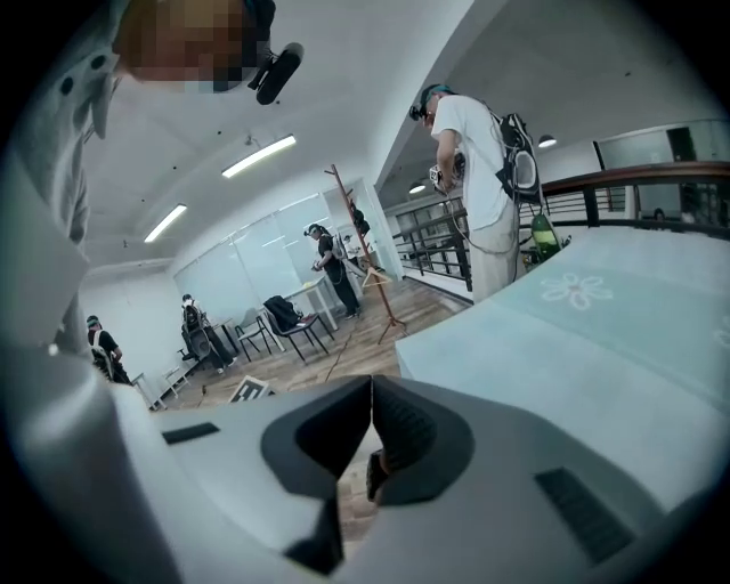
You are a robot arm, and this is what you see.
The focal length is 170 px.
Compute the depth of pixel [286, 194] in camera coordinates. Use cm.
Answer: Looks like 295cm.
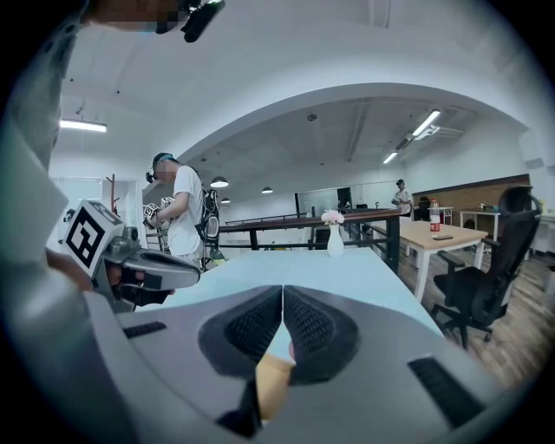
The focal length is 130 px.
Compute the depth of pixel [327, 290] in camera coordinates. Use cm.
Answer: Looks like 45cm.
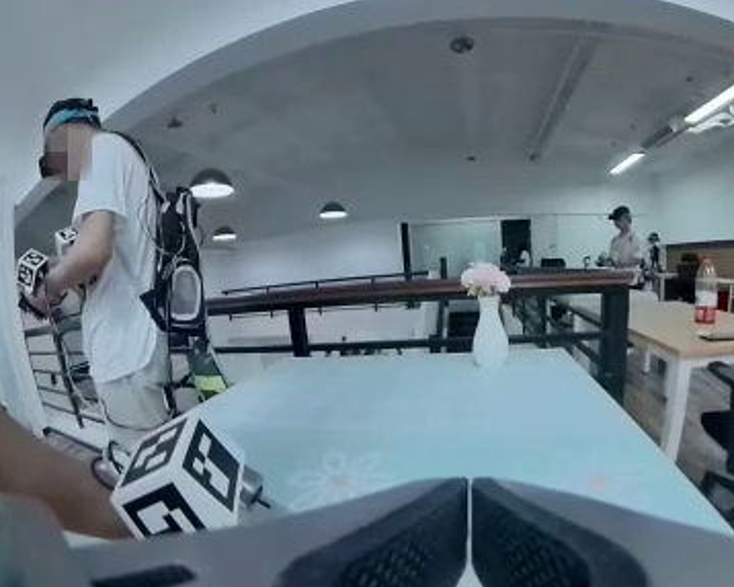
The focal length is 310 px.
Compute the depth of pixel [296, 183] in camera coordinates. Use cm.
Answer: Looks like 553cm.
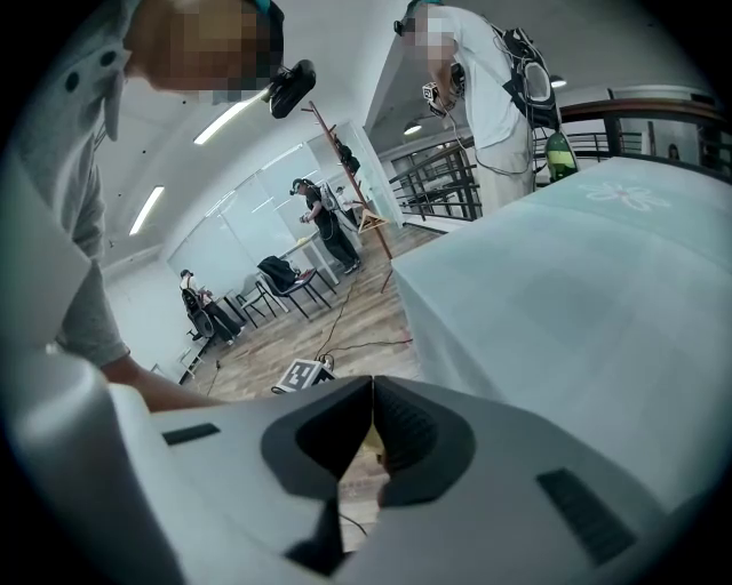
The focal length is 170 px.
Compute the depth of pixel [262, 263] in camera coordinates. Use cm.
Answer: Looks like 167cm.
